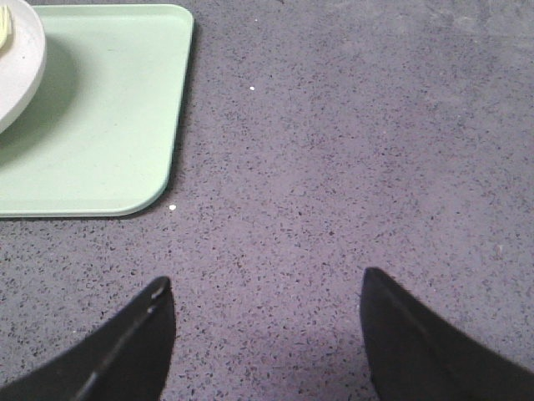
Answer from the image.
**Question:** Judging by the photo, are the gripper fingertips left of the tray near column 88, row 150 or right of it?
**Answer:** Right

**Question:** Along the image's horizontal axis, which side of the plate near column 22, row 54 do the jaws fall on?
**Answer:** Right

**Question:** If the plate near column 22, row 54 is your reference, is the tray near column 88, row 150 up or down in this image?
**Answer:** Down

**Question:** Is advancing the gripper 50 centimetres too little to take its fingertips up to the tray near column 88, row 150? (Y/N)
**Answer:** N

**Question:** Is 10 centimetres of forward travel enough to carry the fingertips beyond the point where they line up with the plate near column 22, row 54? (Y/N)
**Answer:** N

